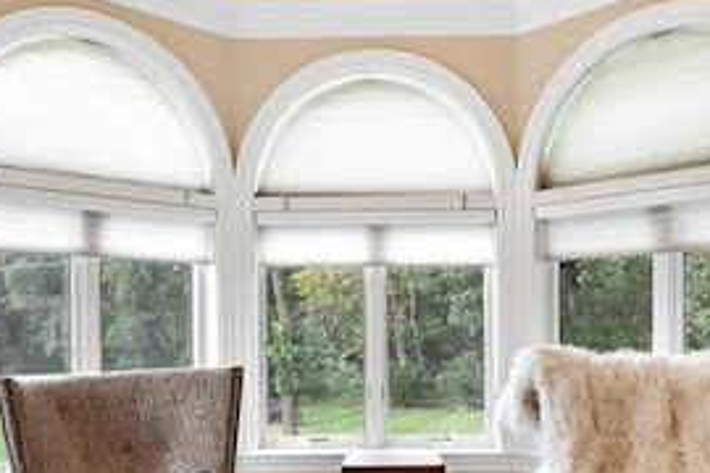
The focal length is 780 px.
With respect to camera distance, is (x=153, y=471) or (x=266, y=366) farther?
(x=266, y=366)

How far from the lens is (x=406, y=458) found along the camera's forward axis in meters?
2.60

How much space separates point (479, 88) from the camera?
365cm

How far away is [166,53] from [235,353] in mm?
1321

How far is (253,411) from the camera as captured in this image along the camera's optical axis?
355 cm

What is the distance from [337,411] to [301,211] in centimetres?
95

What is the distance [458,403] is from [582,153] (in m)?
1.27

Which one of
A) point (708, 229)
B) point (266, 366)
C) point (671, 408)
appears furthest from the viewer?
point (266, 366)

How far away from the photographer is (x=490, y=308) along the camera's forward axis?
366cm

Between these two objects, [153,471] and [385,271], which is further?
[385,271]

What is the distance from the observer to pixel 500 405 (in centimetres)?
282

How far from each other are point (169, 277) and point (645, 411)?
6.94 ft

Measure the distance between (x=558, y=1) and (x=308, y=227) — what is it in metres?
1.47

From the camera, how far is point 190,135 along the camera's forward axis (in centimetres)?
362

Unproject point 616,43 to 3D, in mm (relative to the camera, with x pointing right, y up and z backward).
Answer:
(1094, 788, -3344)

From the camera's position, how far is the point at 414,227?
12.0 feet

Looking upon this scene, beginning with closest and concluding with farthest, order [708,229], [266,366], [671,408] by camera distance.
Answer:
[671,408] → [708,229] → [266,366]

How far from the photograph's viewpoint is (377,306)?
3705mm

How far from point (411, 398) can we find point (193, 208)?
4.36 feet

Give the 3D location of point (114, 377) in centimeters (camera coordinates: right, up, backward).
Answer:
(-85, -51, -276)

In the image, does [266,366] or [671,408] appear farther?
[266,366]

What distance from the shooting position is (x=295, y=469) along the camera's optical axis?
11.3 feet

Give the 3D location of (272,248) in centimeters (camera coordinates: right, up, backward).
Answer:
(-38, -7, -367)
